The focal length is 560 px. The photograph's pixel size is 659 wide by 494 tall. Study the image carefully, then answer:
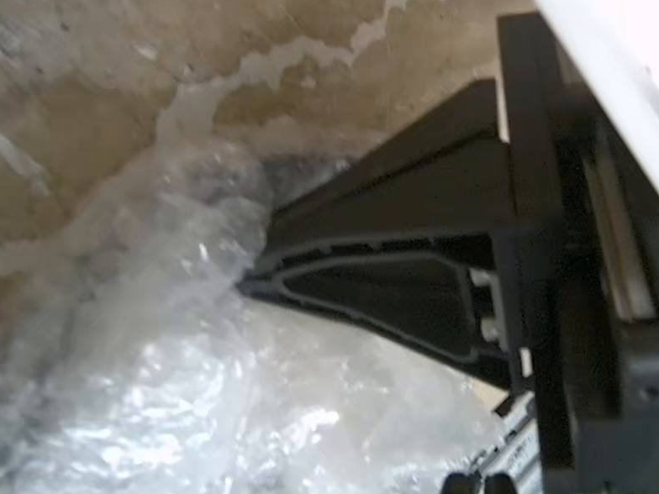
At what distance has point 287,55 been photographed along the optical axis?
171 millimetres

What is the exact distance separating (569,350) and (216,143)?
0.109 m

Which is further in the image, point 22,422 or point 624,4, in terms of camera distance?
point 22,422

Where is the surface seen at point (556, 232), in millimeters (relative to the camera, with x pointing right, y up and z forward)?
(43, 2, 100)

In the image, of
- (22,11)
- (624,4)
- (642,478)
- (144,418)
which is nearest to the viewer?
(624,4)

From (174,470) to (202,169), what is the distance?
7.3 cm

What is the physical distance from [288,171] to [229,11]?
0.044 m

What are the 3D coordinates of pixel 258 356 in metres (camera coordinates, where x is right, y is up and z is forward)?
(-0.017, -0.027, 0.169)

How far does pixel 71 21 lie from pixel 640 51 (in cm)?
12.3

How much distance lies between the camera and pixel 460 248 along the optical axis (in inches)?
4.68

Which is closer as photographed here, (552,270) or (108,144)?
(552,270)

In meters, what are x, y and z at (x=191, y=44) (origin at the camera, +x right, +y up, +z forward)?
(-0.034, 0.050, 0.156)

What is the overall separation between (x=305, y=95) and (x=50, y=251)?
7.5 centimetres

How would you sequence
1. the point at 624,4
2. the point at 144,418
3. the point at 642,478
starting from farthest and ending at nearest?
the point at 144,418 > the point at 642,478 > the point at 624,4

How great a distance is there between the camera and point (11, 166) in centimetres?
14.3

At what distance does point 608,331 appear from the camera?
9.3 centimetres

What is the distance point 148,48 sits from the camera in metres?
0.151

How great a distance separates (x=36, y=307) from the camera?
5.87 inches

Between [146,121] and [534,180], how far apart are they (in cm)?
9.9

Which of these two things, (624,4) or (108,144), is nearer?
(624,4)

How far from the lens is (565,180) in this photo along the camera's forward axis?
10.9 centimetres

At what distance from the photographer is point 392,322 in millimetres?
155

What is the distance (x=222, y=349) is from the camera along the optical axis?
16.2 cm
